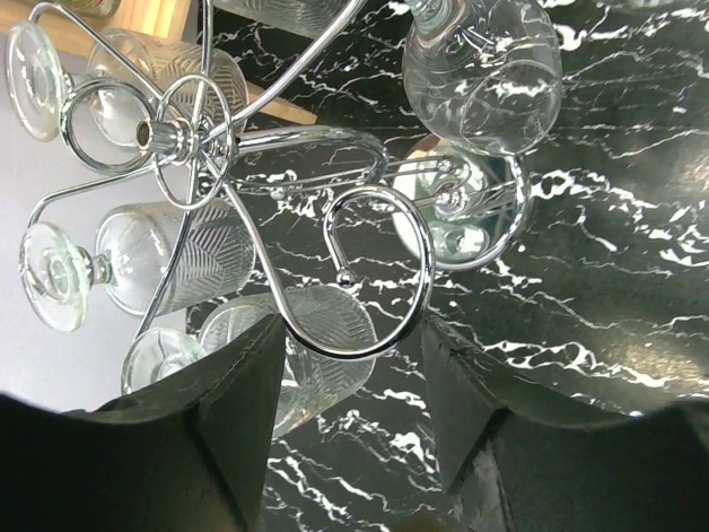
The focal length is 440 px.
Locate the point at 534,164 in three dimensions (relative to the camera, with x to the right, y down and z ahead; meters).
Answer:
(0.169, -0.095, 0.411)

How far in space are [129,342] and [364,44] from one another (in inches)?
20.45

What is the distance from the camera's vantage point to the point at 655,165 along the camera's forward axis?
0.36 meters

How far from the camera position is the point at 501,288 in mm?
435

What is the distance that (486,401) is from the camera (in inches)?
3.20

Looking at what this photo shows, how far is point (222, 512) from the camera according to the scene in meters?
0.08

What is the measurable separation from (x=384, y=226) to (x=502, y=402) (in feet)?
1.42

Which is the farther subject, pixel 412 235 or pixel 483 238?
pixel 412 235

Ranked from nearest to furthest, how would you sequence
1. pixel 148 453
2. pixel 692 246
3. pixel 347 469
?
pixel 148 453, pixel 692 246, pixel 347 469

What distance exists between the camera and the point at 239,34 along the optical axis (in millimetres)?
610

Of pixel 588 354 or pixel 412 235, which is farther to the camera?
pixel 412 235

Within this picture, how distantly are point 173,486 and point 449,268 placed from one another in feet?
1.38

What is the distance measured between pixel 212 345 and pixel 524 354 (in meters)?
0.33

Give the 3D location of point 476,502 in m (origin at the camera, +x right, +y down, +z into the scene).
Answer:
(0.025, 0.047, 0.087)

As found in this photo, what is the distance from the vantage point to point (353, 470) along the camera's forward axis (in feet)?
1.81

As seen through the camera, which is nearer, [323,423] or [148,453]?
[148,453]

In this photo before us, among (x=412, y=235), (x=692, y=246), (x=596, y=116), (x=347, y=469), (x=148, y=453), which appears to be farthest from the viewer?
(x=347, y=469)

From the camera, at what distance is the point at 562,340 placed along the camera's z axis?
16.03 inches

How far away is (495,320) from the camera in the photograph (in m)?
0.44

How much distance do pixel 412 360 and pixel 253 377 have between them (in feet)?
1.34

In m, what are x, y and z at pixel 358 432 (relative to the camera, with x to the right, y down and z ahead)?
(0.005, 0.206, 0.543)

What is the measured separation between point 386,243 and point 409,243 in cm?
3.5

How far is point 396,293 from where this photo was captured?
501 millimetres
